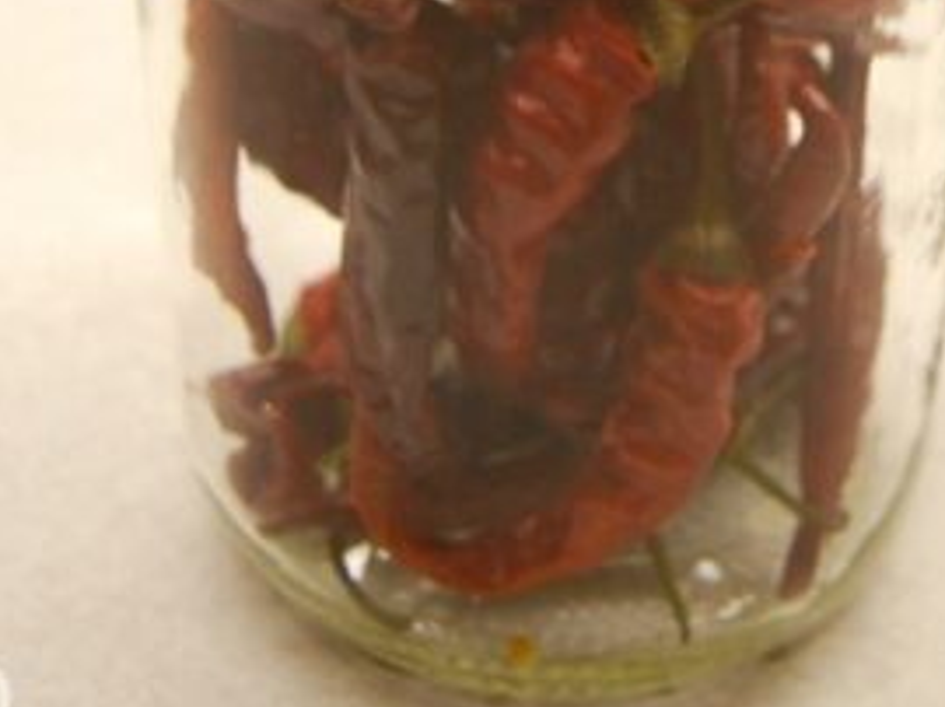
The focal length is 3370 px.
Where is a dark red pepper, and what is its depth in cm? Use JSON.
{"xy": [834, 341], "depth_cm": 38.4}
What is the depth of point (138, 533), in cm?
41.0
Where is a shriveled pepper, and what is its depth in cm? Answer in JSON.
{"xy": [631, 432], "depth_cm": 36.3}
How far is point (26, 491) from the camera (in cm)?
41.6
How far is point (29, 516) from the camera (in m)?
0.412
